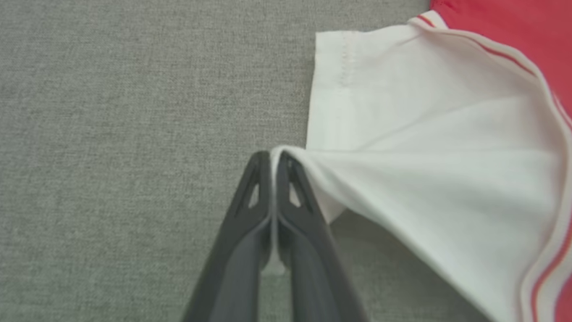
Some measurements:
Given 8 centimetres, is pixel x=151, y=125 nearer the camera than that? No
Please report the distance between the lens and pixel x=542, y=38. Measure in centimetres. 18.5 centimetres
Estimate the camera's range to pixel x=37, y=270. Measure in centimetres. 12.1 centimetres
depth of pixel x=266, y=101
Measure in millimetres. 158 millimetres
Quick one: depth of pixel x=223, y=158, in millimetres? 144 millimetres
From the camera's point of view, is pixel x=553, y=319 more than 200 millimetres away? No
